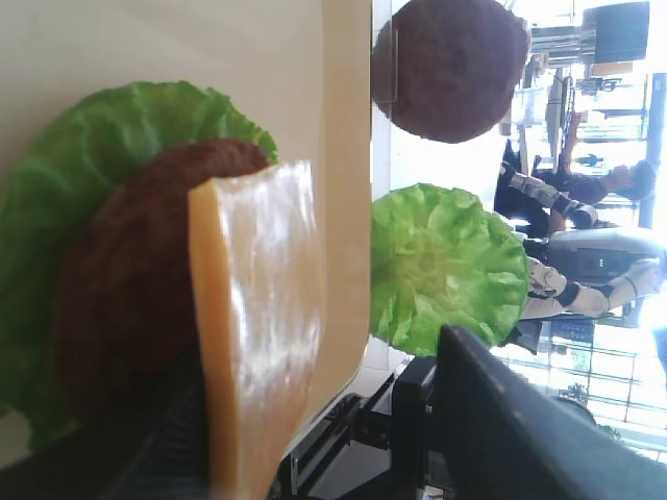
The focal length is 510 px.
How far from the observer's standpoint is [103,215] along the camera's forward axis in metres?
0.117

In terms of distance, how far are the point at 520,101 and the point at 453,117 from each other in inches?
41.13

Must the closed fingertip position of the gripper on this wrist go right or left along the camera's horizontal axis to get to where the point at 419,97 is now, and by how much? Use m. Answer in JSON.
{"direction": "right", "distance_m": 0.050}

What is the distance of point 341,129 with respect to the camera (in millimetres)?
276

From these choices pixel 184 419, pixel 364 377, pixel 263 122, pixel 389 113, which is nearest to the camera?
pixel 184 419

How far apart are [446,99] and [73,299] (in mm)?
246

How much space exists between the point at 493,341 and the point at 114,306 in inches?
10.46

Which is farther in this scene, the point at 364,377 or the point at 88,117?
the point at 364,377

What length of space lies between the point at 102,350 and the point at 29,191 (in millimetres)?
39

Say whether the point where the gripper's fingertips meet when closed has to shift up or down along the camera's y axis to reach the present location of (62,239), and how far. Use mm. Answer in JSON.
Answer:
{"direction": "up", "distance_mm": 25}

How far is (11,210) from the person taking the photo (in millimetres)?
112

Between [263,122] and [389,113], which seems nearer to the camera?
[263,122]

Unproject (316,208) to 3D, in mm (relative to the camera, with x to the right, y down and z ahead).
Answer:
(-10, -11, 278)

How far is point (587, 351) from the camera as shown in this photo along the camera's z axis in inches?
190.92

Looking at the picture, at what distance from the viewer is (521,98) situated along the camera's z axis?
1250mm

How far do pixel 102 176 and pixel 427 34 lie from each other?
8.96 inches

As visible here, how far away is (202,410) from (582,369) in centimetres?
548.0

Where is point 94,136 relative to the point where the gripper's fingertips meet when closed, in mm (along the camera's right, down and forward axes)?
(-60, -50, 5)

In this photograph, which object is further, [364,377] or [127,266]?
[364,377]

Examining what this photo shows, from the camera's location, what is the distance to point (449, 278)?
328mm

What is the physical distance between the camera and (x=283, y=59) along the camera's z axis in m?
0.235

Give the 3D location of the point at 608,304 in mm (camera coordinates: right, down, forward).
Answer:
(648, 182, 1223)

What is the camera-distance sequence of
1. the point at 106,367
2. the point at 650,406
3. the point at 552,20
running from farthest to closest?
the point at 650,406 → the point at 552,20 → the point at 106,367

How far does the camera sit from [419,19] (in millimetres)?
299

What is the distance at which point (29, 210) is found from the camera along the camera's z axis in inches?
4.48

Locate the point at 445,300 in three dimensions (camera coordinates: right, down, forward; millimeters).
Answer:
(72, 47, 331)

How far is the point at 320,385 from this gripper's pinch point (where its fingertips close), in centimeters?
16.4
